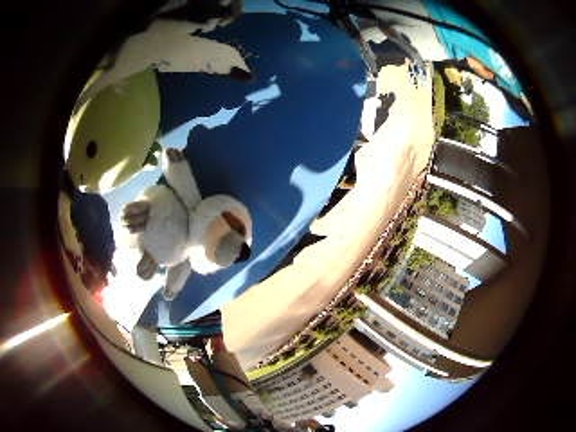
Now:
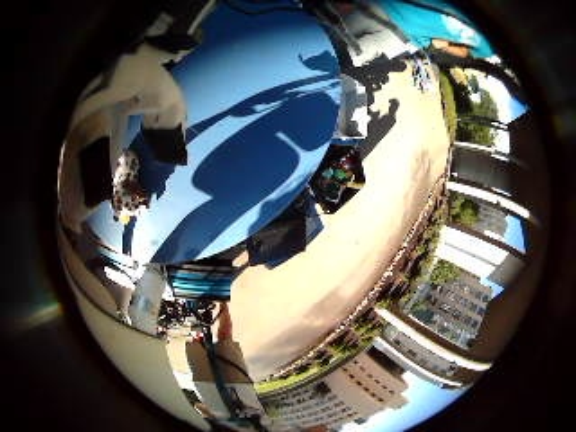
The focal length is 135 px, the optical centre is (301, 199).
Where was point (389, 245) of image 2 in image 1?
[370, 235]
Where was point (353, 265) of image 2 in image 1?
[336, 257]
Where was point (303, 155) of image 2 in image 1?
[309, 192]
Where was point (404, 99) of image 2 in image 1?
[399, 94]
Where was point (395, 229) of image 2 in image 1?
[376, 220]
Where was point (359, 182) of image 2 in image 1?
[350, 183]
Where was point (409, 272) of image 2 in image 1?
[387, 260]
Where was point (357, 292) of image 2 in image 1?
[338, 281]
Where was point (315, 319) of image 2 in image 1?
[300, 309]
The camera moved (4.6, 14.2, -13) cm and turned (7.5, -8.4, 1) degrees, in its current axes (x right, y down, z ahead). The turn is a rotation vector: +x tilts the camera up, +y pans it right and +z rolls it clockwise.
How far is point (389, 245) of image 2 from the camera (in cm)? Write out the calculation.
Match in image 1: (370, 235)
Lens distortion: too large to triangulate
Depth by eye: about 277.0 cm
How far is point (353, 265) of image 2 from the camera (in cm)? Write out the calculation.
Match in image 1: (336, 257)
Lens distortion: too large to triangulate
Depth by eye: about 212.0 cm
